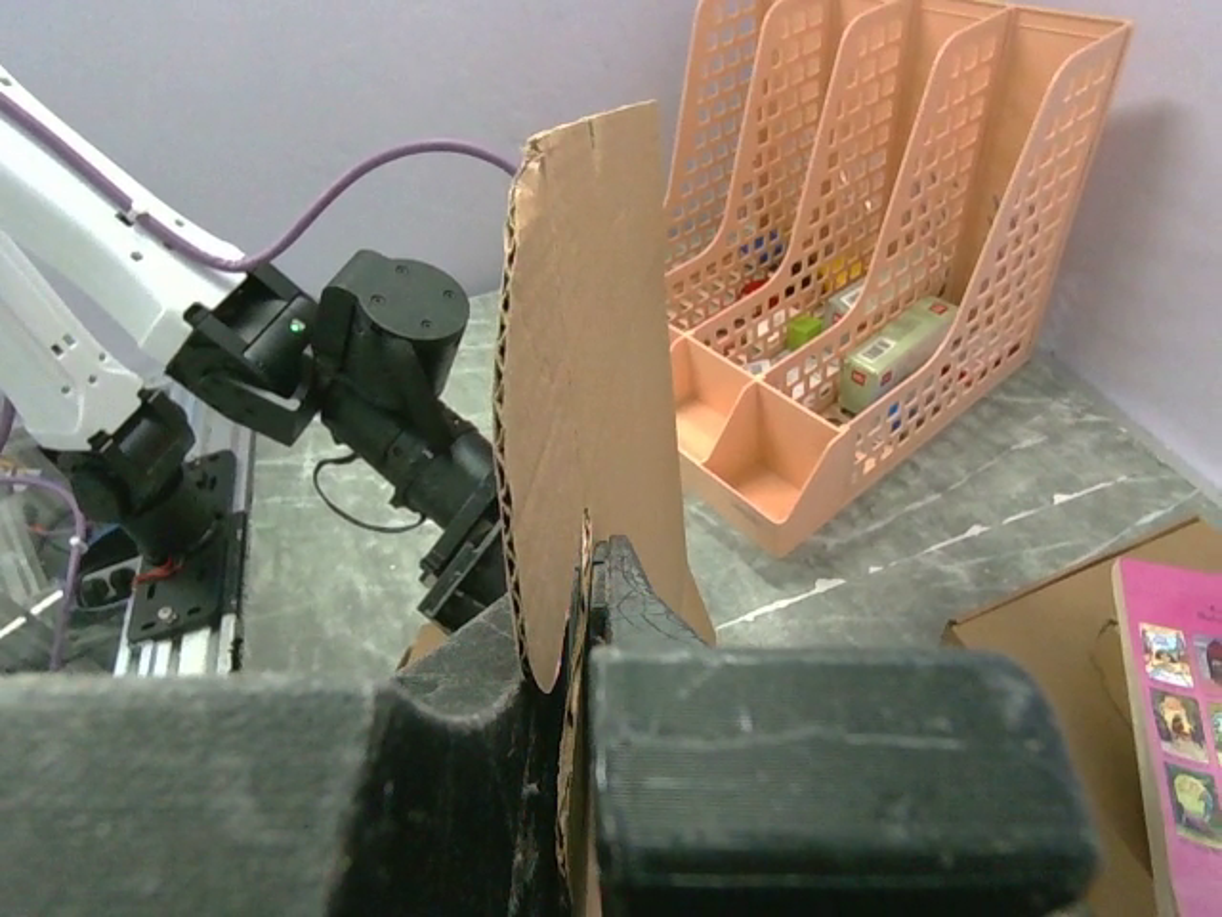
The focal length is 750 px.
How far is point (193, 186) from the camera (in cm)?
73.1
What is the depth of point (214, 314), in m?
0.396
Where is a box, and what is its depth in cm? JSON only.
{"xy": [898, 352], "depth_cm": 60.3}
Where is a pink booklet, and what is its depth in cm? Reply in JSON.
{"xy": [1169, 606], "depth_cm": 37.7}
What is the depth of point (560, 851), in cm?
7.5
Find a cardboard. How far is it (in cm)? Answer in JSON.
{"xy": [1054, 629], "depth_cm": 42.0}
